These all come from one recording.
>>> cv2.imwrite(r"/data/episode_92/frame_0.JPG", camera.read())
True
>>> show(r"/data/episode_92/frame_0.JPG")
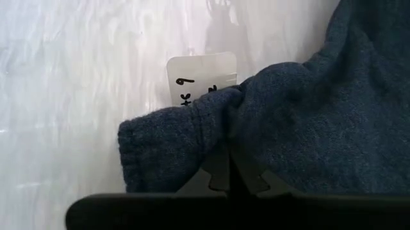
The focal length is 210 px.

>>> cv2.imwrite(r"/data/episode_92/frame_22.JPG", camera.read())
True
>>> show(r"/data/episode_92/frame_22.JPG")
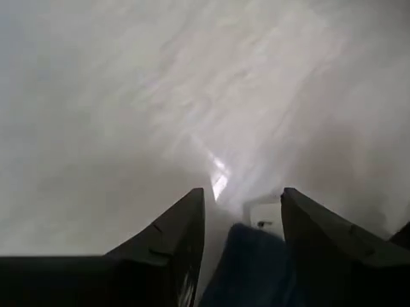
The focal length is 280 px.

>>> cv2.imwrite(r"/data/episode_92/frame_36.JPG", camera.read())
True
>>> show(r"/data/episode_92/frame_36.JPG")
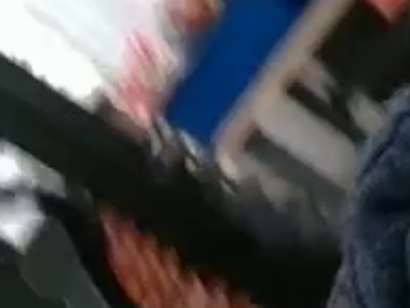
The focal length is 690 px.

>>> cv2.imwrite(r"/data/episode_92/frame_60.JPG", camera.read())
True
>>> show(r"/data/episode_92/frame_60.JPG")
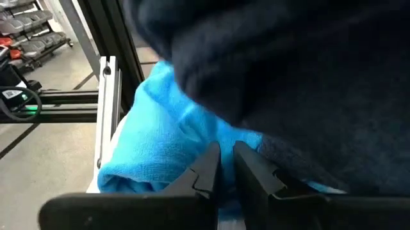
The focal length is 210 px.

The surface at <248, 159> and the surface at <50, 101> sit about forty-three centimetres from each other.
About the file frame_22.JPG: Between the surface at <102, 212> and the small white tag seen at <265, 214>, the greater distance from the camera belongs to the small white tag seen at <265, 214>.
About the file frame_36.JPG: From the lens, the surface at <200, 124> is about one hundred eighty-five centimetres away.
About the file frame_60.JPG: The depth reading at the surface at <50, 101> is thirty-eight centimetres.
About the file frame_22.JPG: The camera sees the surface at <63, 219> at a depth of fifteen centimetres.
